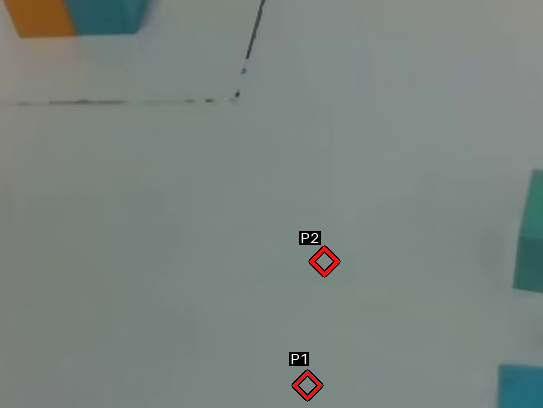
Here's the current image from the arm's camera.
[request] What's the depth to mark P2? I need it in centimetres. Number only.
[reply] 44.1
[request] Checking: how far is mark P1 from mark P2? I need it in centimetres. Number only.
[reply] 6.9
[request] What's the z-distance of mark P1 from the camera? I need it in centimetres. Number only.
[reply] 39.5
